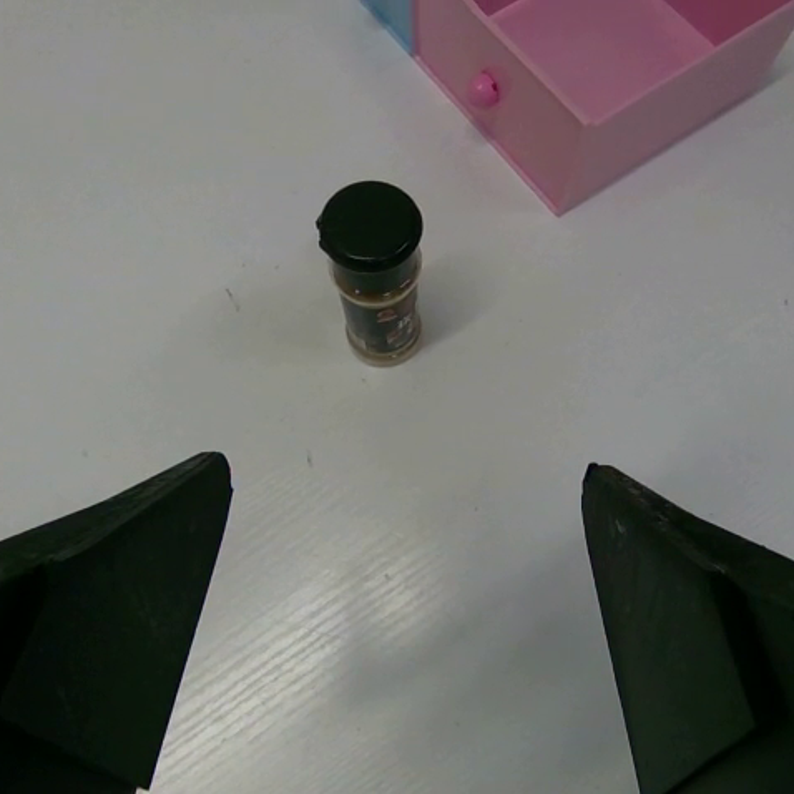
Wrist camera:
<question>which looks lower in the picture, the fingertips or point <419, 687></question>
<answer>point <419, 687></answer>
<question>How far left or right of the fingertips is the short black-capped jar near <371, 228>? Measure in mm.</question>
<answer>left: 17 mm</answer>
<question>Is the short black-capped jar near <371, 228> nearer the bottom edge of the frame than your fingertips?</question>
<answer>no</answer>
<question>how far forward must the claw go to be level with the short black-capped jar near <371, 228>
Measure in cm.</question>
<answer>roughly 13.0 cm</answer>
